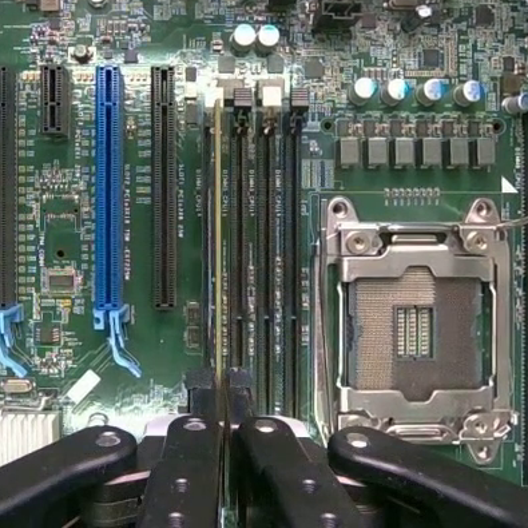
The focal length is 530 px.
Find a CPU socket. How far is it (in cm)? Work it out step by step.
Pixel: (411, 294)
Edge pixels: (314, 330), (511, 330)
Apparent size = 511 - 314 = 197 px
Physical size ≈ 7.7 cm
Depth = focal length * physical size / apparent size = 530 * 7.7 / 197 = 20.7 cm
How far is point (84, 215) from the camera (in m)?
0.203
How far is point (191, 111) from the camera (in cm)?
20.2
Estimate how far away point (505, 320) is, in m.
0.202
